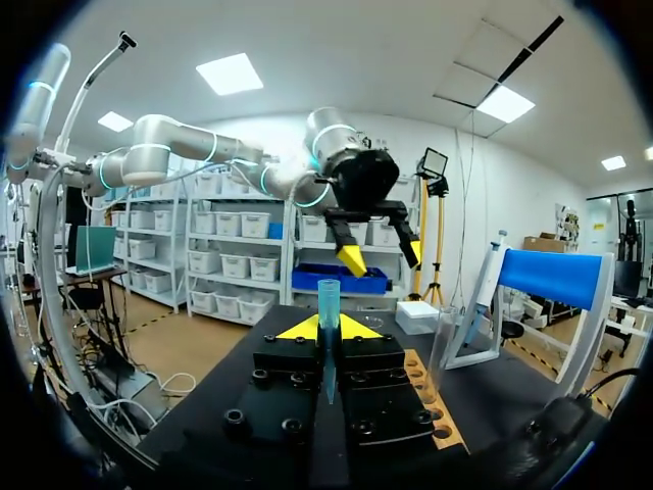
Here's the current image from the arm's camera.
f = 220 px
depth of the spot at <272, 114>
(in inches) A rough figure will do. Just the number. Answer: 98
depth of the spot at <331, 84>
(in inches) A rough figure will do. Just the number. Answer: 74
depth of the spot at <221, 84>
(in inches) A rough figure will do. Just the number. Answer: 66
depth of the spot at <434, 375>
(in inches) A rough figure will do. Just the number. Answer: 7
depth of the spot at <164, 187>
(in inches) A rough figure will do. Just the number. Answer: 80
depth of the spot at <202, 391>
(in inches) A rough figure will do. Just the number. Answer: 10
